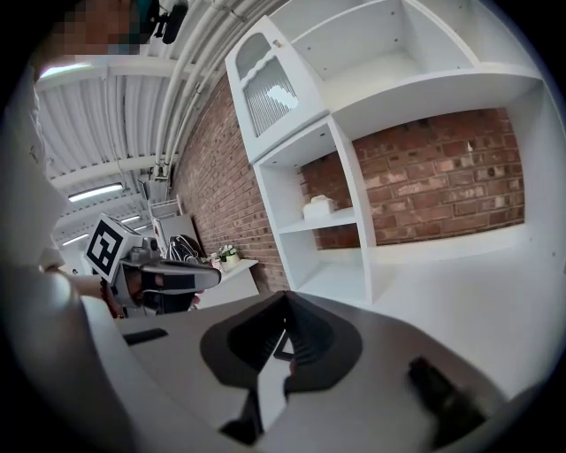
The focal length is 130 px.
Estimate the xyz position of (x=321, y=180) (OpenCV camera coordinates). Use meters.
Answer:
(0.177, -0.224, 0.631)

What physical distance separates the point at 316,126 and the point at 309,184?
0.398 meters

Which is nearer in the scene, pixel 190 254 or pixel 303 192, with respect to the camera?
pixel 303 192

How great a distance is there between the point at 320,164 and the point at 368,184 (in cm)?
24.4

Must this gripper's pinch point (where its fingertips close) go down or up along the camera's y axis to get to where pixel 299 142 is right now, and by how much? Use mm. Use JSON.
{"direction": "up", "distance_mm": 287}

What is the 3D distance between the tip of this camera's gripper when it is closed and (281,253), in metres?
0.375

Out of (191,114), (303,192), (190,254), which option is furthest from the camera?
(191,114)

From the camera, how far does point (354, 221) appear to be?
294mm

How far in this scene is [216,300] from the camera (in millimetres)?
801

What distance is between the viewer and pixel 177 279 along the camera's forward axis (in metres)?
0.131

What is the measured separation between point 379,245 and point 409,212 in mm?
193

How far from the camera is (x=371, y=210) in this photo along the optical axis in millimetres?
528

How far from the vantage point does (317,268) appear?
1.984 feet

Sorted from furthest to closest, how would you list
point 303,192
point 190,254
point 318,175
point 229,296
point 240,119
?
1. point 190,254
2. point 229,296
3. point 303,192
4. point 318,175
5. point 240,119

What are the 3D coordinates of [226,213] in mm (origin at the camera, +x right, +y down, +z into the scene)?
(-589, -115, 1272)

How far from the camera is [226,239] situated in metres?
1.426

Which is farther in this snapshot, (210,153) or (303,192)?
(210,153)

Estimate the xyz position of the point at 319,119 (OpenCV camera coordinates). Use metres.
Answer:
(0.082, -0.257, 0.269)

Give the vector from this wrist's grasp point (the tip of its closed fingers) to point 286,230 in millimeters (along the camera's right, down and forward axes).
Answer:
(11, -36, 324)

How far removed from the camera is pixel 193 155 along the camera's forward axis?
1.544m

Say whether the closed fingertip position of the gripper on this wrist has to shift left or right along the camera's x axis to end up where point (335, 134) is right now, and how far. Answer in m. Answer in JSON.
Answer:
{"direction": "right", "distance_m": 0.122}

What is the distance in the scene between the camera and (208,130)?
1166mm

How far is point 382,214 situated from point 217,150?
4.693 feet

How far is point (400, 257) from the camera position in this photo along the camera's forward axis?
0.422 metres

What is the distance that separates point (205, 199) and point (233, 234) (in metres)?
0.686

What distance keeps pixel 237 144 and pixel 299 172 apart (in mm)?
629

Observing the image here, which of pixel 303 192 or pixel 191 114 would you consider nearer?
pixel 303 192
